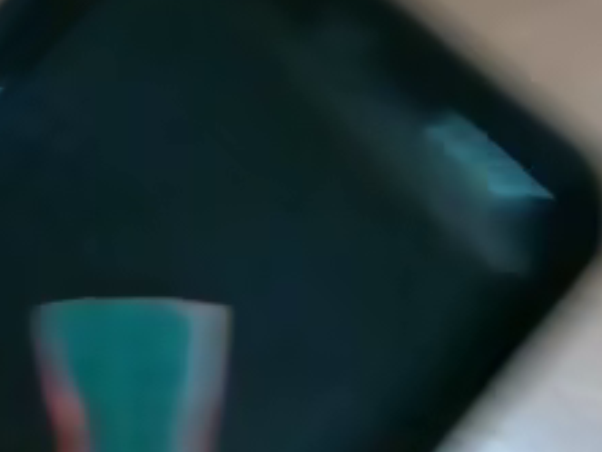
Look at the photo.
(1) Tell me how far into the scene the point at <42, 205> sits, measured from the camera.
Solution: Roughly 28.4 cm.
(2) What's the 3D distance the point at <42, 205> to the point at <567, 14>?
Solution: Roughly 19.8 cm.
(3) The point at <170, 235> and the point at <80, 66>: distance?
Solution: Roughly 6.6 cm.
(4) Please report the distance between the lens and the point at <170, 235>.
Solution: Roughly 29.2 cm.
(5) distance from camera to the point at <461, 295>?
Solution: Roughly 30.9 cm.
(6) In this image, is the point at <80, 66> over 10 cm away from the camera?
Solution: Yes.
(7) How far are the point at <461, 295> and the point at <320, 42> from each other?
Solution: Roughly 9.7 cm.
